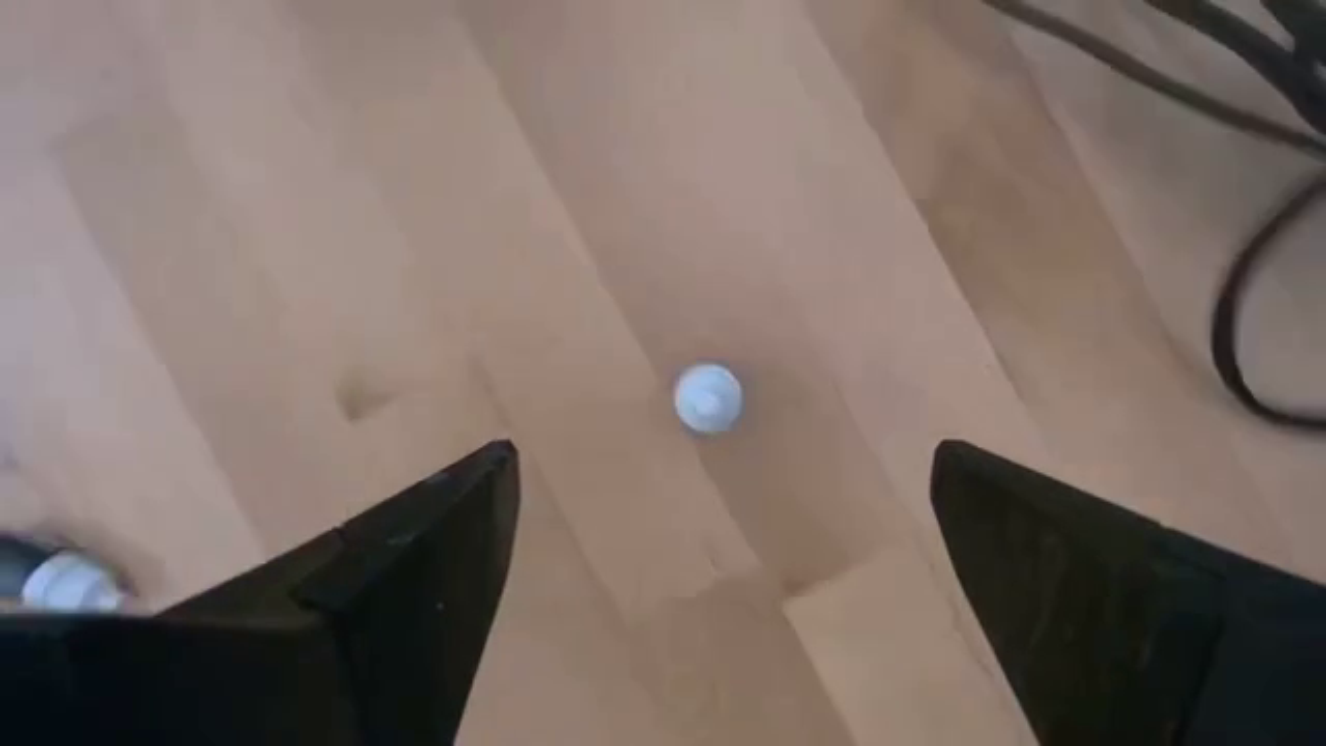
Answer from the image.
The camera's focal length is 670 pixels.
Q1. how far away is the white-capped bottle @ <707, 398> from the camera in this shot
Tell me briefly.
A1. The depth of the white-capped bottle @ <707, 398> is 17.6 cm.

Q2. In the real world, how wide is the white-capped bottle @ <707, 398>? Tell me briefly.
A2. The width of the white-capped bottle @ <707, 398> is 1.9 cm.

